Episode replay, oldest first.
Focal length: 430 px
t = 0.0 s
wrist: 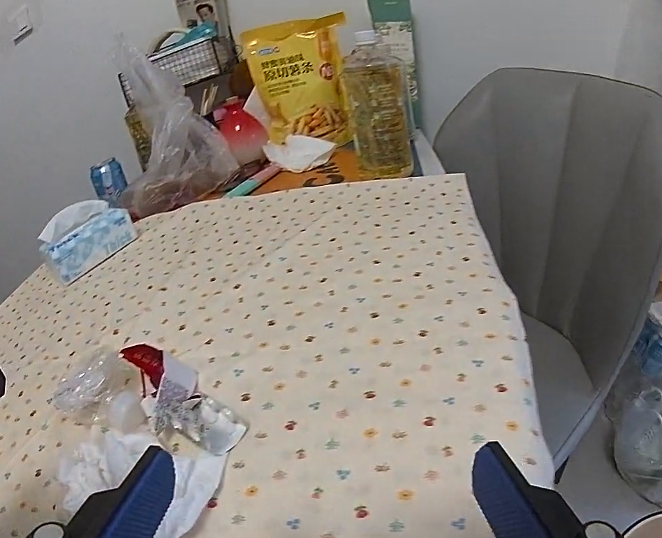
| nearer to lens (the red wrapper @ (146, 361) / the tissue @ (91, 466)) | The tissue |
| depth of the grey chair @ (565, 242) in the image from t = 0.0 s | 67.2 centimetres |
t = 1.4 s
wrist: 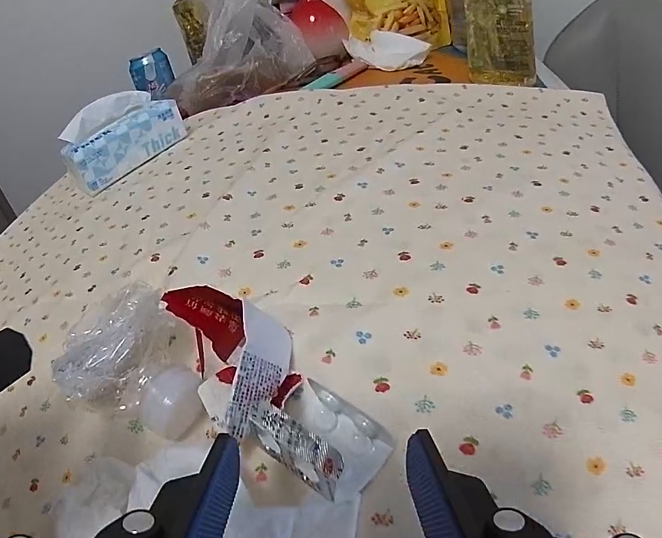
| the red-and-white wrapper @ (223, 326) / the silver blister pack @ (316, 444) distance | 5.8 centimetres |
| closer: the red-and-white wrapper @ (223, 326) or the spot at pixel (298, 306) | The red-and-white wrapper @ (223, 326) |
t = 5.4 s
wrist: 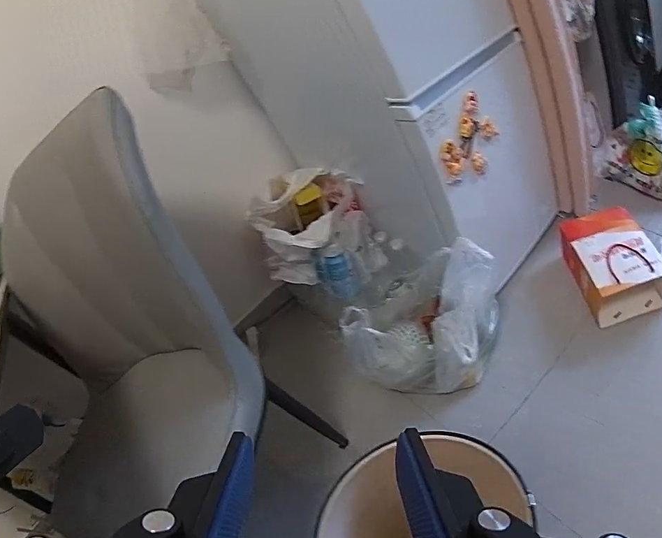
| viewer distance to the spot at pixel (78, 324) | 71.8 centimetres |
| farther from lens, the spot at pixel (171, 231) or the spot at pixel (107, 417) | The spot at pixel (107, 417) |
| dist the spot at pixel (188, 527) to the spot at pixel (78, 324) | 79.6 centimetres |
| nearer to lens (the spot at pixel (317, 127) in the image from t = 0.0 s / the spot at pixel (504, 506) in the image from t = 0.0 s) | The spot at pixel (504, 506) in the image from t = 0.0 s |
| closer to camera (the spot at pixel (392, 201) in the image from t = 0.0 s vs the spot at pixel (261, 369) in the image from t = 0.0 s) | The spot at pixel (261, 369) in the image from t = 0.0 s |
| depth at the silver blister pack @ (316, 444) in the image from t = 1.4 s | 14.4 centimetres |
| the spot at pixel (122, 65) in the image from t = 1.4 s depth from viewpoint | 98.1 centimetres |
